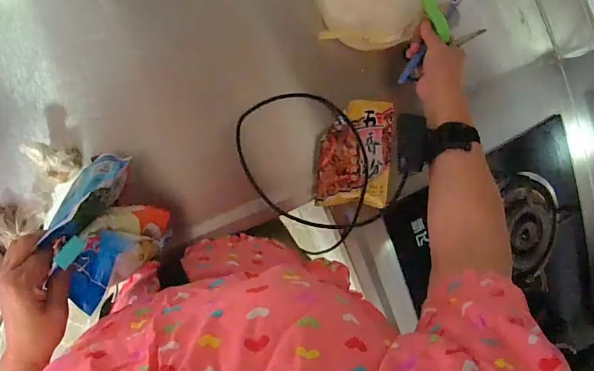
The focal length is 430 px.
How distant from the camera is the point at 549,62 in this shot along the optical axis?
67.0 centimetres

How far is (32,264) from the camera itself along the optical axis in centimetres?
32.8

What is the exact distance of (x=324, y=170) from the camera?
1.947ft

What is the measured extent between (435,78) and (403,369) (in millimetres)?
389

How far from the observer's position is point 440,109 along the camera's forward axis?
0.51 meters

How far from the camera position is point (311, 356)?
24.5cm

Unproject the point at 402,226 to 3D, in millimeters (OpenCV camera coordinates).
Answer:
(174, 69, 696)

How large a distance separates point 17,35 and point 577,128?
968 mm

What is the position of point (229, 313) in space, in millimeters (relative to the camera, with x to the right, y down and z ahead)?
(-44, 88, 282)

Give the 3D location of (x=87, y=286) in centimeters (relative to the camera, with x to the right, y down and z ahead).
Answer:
(-19.9, 10.2, 37.3)

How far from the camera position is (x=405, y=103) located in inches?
25.92

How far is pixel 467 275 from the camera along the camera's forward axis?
35.3cm

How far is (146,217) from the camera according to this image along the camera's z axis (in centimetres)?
47.1

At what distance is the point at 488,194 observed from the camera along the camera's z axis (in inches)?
17.40
